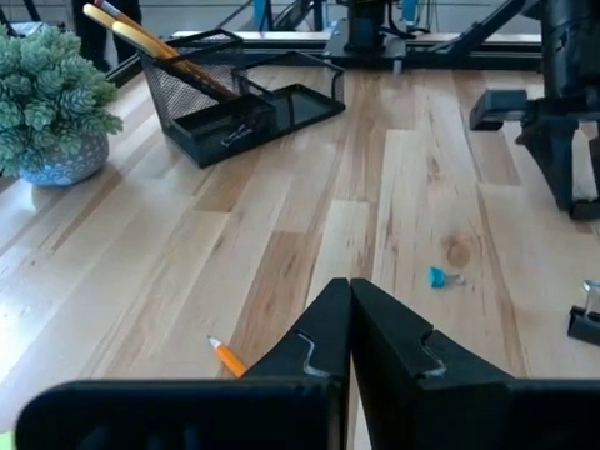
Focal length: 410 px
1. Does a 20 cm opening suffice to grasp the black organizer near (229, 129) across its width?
Yes
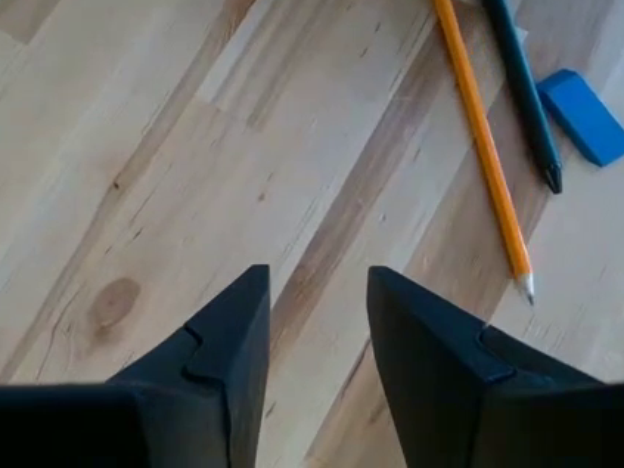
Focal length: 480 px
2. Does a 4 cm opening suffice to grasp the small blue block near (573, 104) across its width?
Yes
